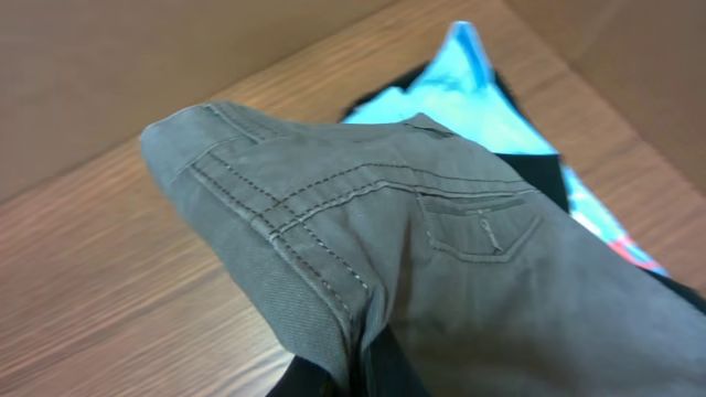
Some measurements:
- closest between pixel (663, 288) and pixel (555, 90): Pixel (663, 288)
- the grey garment located at (442, 265) observed depth: 0.208 m
- depth difference (pixel (93, 297) farther than pixel (694, 276)): 0.043 m
- pixel (426, 117) distance to camera: 0.302 m
- straight-line distance pixel (694, 276) to the grey garment located at (442, 265): 0.211 m
